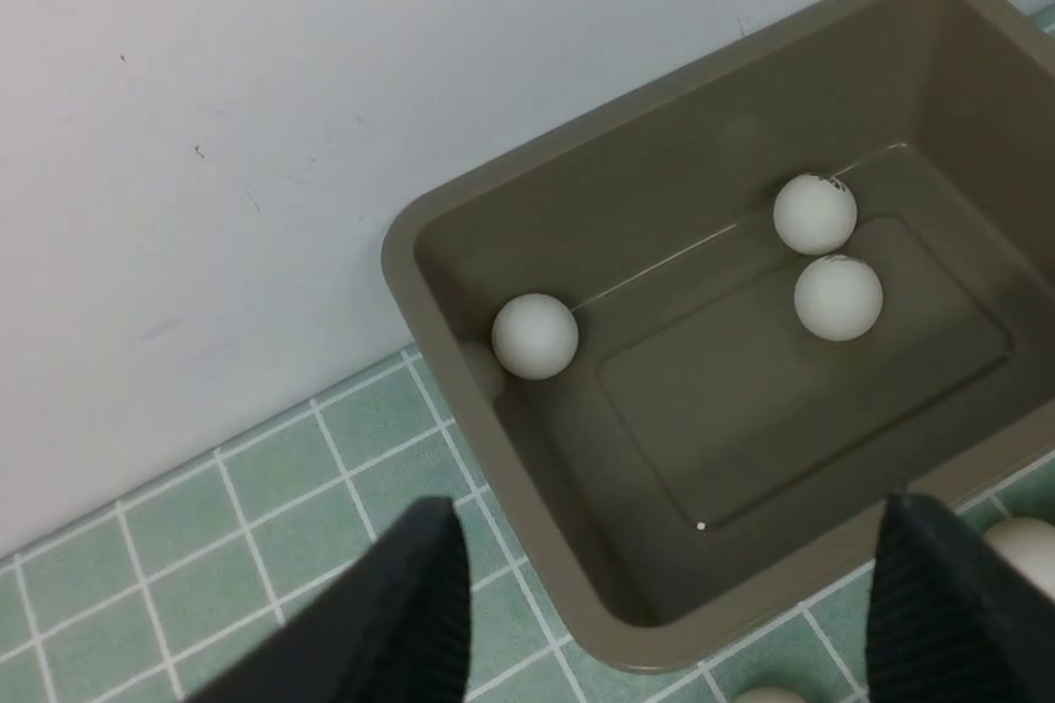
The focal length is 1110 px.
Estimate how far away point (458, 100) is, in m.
0.44
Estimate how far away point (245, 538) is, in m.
0.50
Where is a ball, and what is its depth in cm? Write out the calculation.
Location: (816, 207)
Opposite edges: (773, 208), (856, 222)
Apparent span = √((856 − 773)² + (222 − 208)²) = 84 px
Real span ≈ 4.0 cm
Depth = focal length × real span / apparent span = 1110 × 4.0 / 84 = 52.9 cm
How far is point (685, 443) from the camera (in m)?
0.50
